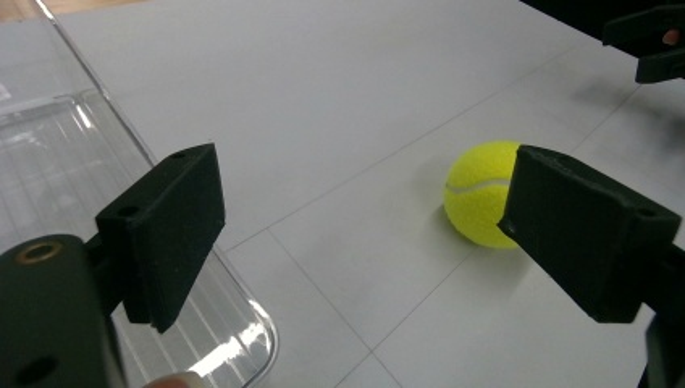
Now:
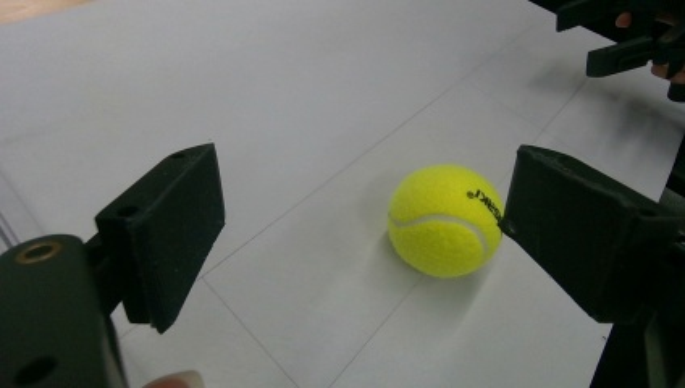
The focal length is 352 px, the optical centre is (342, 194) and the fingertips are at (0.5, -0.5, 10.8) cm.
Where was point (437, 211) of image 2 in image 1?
[498, 176]
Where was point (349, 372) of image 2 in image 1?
[405, 326]
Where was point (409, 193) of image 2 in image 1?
[470, 162]
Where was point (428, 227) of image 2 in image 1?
[489, 190]
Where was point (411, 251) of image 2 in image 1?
[469, 216]
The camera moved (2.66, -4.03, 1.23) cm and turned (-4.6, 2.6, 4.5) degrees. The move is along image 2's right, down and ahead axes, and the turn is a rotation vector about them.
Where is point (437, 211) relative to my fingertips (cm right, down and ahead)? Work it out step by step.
In image 1: (498, 176)
Lens distortion: small
Without the rotation = (498, 176) rotated by (4.6, -2.6, -4.5) degrees = (478, 137)
Parallax in y = 137 - 211 = -74 px
Pixels from centre = 137 - 194 = -57 px
Depth = (focal length * move down - pixels from centre * move ahead) / parallax = (352 * (-4.03) - (-57) * 1.23) / (-74) = (-1418.56 - (-70.11)) / (-74) = -1348.45 / (-74) = 18.2 cm
Right of the camera = (x - centre x) * depth / focal length = (437 - 342) * 18.2 / 352 = 4.9 cm
Down from the camera = (y - centre y) * depth / focal length = (211 - 194) * 18.2 / 352 = 0.9 cm
From the fingertips = (right, down, depth) - fingertips = (4.9, 0.9, 18.2) - (0.5, -0.5, 10.8) = (4.4, 1.4, 7.4) cm
Between the fingers? no
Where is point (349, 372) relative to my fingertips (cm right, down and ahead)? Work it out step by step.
In image 1: (405, 326)
Lens distortion: small
Without the rotation = (405, 326) rotated by (4.6, -2.6, -4.5) degrees = (396, 289)
Parallax in y = 289 - 372 = -83 px
Pixels from centre = 289 - 194 = 95 px
Depth = (focal length * move down - pixels from centre * move ahead) / parallax = (352 * (-4.03) - 95 * 1.23) / (-83) = (-1418.56 - 116.85) / (-83) = -1535.41 / (-83) = 18.5 cm
Right of the camera = (x - centre x) * depth / focal length = (349 - 342) * 18.5 / 352 = 0.4 cm
Down from the camera = (y - centre y) * depth / focal length = (372 - 194) * 18.5 / 352 = 9.4 cm
From the fingertips = (right, down, depth) - fingertips = (0.4, 9.4, 18.5) - (0.5, -0.5, 10.8) = (-0.1, 9.9, 7.7) cm
Between the fingers? no
